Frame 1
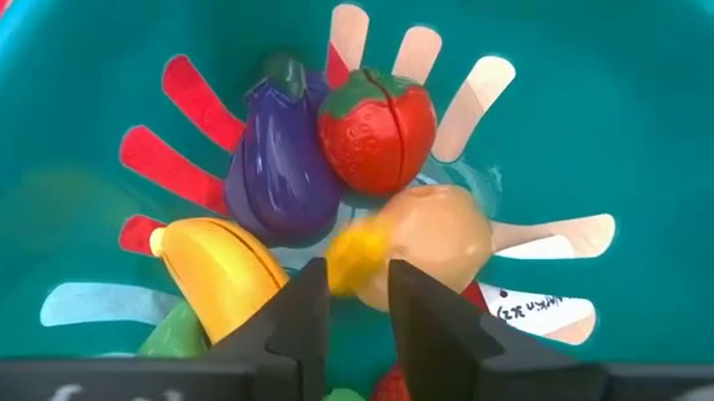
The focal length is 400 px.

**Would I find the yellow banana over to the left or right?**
Left

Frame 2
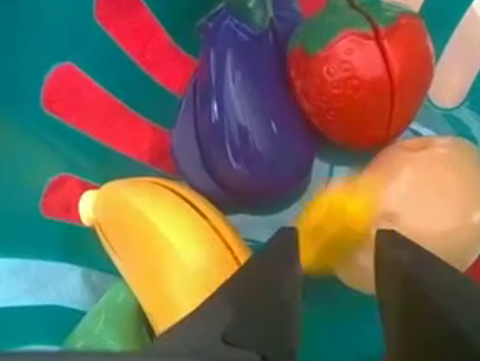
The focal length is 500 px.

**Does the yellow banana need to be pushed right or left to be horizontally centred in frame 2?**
Right

